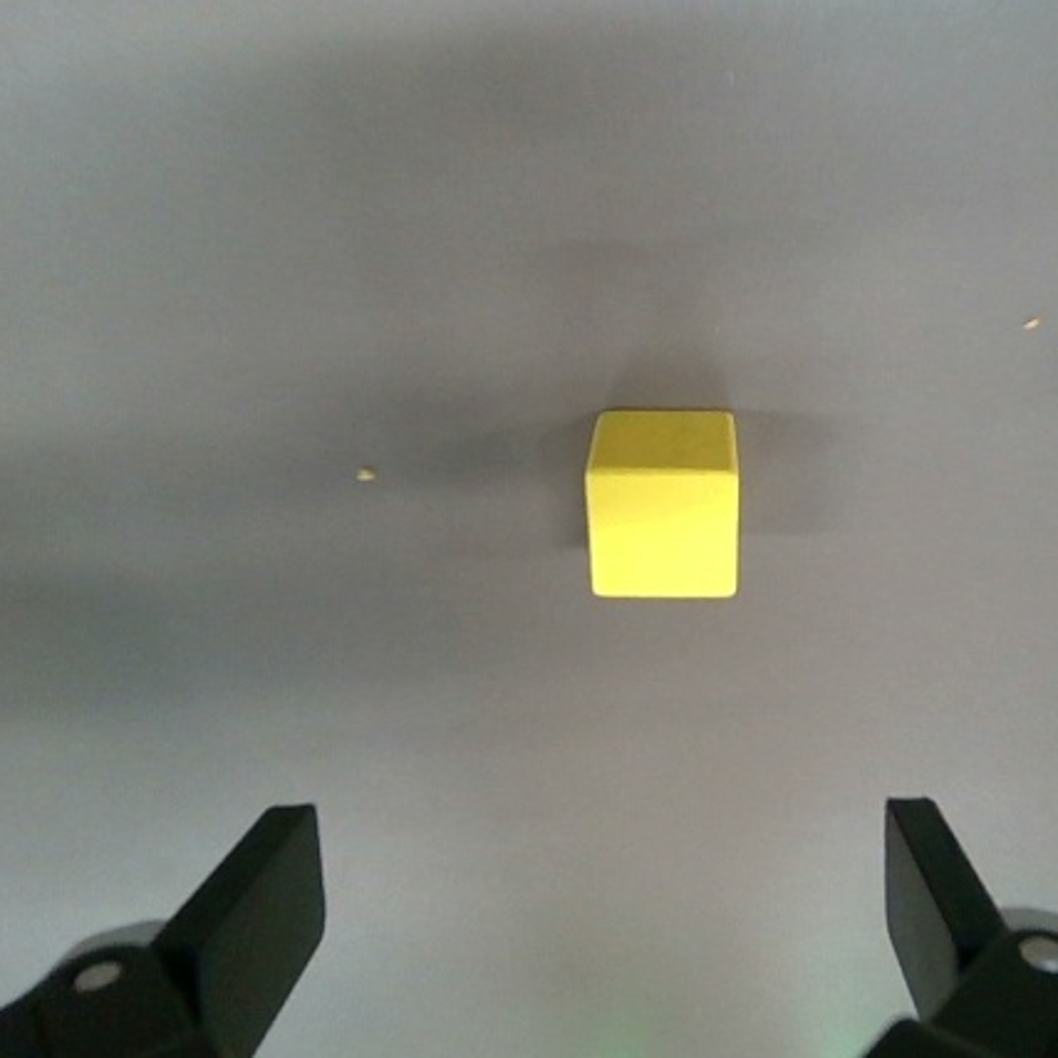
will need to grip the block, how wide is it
The true width of the block is 2.0 inches.
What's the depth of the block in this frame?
The depth of the block is 12.4 inches.
